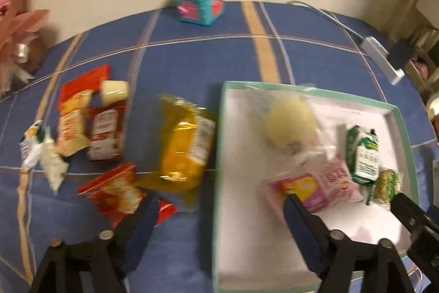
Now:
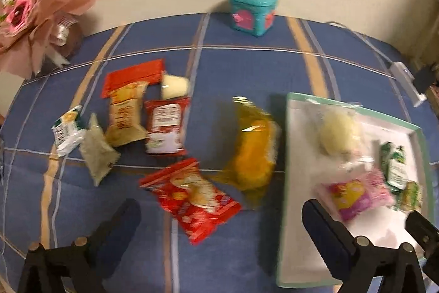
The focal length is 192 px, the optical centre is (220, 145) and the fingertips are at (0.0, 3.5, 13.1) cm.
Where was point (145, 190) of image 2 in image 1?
[83, 197]
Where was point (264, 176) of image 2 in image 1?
[191, 177]
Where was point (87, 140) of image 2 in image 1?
[43, 153]
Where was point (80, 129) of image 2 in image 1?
[40, 143]
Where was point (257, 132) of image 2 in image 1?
[183, 130]
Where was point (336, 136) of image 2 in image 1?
[282, 126]
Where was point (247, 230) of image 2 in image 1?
[186, 233]
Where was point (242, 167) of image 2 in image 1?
[167, 169]
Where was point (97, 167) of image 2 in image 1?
[53, 177]
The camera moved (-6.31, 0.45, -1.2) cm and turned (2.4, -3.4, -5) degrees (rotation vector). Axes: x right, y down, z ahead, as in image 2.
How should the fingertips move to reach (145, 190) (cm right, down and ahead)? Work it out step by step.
In image 1: (83, 197)
Lens distortion: too large to triangulate
Depth ≈ 21.5 cm
Right of the camera ≈ -9.0 cm
Down from the camera ≈ 5.3 cm
Offset = (right, down, depth) − fingertips = (-9.0, 5.3, 21.5) − (0.0, 3.5, 13.1) = (-9.0, 1.8, 8.4) cm
Would the fingertips close on that exact spot? no
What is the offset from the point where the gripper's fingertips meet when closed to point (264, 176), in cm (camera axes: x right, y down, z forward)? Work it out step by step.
In image 1: (191, 177)
Lens distortion: small
Corrected for the turn = (191, 177) rotated by (-2.4, 3.4, 5) degrees = (199, 183)
Parallax in x = 199 − 264 = -65 px
Pixels from centre = 199 − 220 = -21 px
Depth = (focal length × move right − pixels from centre × move ahead) / parallax = (192 × (-6.31) − (-21) × (-1.2)) / (-65) = (-1211.52 − 25.2) / (-65) = -1236.72 / (-65) = 19.0 cm
Right of the camera = (x − centre x) × depth / focal length = (264 − 220) × 19.0 / 192 = 4.4 cm
Down from the camera = (y − centre y) × depth / focal length = (176 − 145) × 19.0 / 192 = 3.1 cm
Offset = (right, down, depth) − fingertips = (4.4, 3.1, 19.0) − (0.0, 3.5, 13.1) = (4.4, -0.4, 5.9) cm
Would the fingertips close on that exact spot? no
